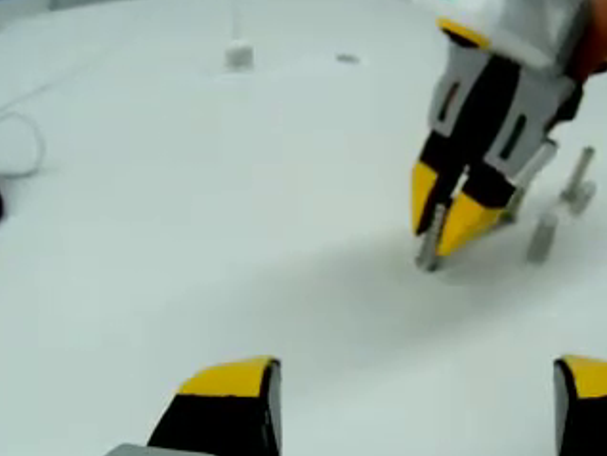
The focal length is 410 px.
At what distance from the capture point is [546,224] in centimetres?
27.0

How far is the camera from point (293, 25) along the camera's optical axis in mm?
683

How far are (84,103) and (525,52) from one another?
46.4 centimetres

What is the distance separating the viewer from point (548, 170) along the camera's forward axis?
366 mm

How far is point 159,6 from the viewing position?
0.787 meters

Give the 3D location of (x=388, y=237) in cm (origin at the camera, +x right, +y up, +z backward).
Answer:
(6.1, -0.7, -29.0)

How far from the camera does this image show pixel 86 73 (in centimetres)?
49.1

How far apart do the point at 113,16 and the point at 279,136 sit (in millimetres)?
634

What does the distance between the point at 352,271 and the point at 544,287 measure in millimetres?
140

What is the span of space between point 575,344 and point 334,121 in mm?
315

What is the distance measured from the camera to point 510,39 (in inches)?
5.45

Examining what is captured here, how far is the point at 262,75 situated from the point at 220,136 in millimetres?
160

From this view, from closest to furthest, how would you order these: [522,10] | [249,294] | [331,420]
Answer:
1. [522,10]
2. [331,420]
3. [249,294]

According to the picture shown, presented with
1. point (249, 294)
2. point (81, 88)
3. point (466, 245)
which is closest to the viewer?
point (249, 294)

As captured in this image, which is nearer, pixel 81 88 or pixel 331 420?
pixel 331 420

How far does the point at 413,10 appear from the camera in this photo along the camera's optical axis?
0.902 meters

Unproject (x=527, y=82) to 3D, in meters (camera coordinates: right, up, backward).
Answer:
(0.112, 0.073, -0.173)

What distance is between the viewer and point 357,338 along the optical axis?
22.8 centimetres

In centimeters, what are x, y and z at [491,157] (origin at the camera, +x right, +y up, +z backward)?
(10.0, 3.7, -19.7)

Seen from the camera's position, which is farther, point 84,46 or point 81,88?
point 84,46

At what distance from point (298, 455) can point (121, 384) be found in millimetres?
102

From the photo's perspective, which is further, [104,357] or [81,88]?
[81,88]

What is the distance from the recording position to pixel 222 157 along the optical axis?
0.357m
